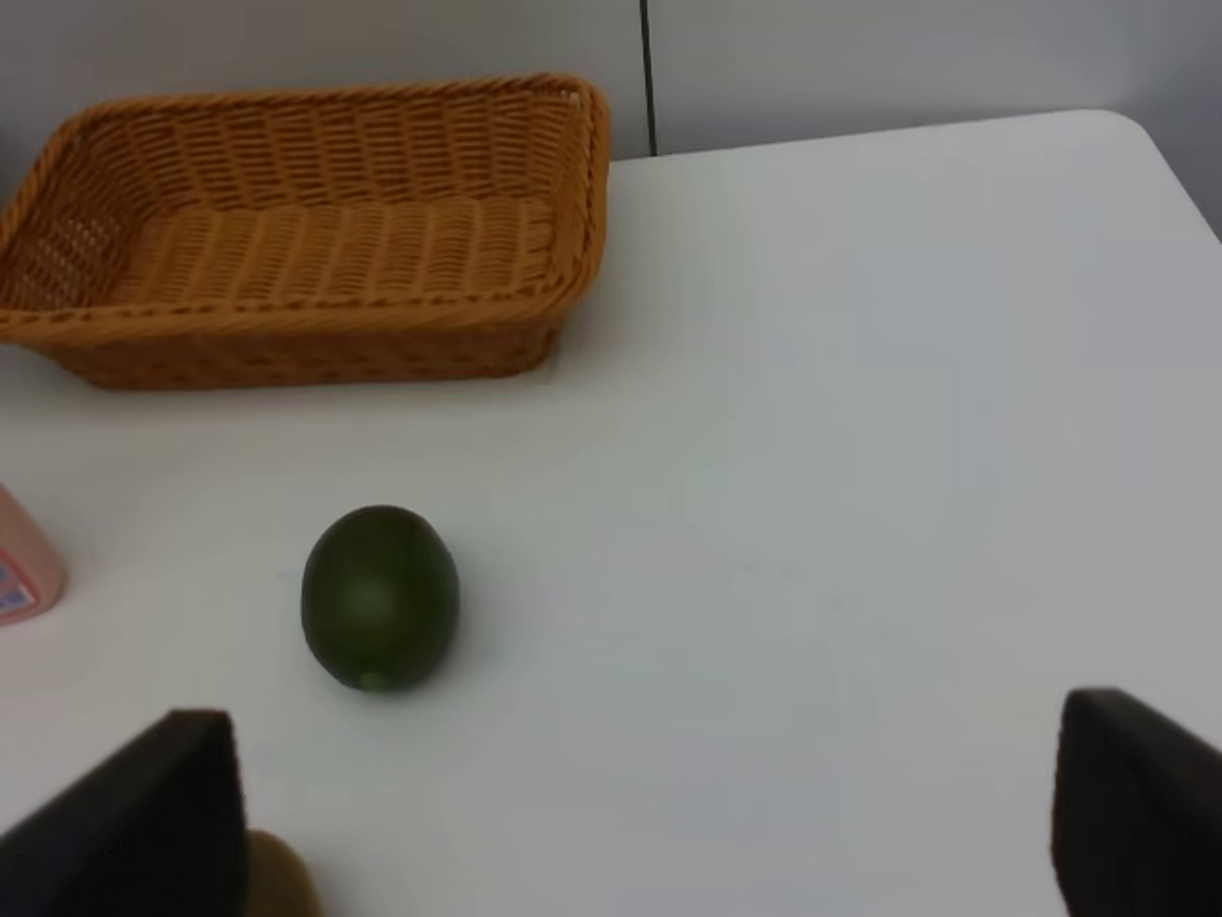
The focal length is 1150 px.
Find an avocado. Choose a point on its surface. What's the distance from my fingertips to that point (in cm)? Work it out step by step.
Where the fingertips would meet: pixel (652, 761), depth: about 12.0 cm
Avocado: pixel (382, 595), depth: about 40.9 cm
Ahead = object depth - fingertip depth = 40.9 - 12.0 = 28.9 cm
Right of the fingertips: about -8.4 cm
Down from the fingertips: about 1.5 cm
Straight-line distance = sqrt(ahead^2 + right^2 + down^2) = sqrt(28.9^2 + (-8.4)^2 + 1.5^2) = 30.1 cm
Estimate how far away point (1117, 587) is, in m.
0.437
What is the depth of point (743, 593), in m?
0.452
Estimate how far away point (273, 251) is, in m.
0.637
